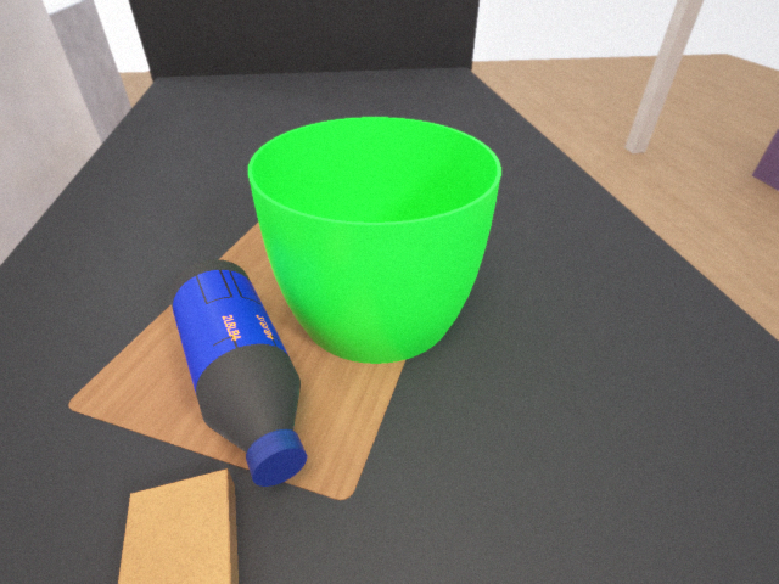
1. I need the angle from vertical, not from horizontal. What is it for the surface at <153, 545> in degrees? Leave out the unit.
90
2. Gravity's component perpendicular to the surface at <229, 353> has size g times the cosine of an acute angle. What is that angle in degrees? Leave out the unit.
9
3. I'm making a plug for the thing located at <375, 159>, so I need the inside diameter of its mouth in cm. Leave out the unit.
16
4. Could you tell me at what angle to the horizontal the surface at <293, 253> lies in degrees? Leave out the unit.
89
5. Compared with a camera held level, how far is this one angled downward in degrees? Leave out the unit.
40
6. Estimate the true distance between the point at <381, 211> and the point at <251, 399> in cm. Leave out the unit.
22
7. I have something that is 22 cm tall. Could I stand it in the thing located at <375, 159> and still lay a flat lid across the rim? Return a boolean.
false
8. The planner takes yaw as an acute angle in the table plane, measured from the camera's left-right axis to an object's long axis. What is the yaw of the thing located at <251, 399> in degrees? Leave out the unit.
61
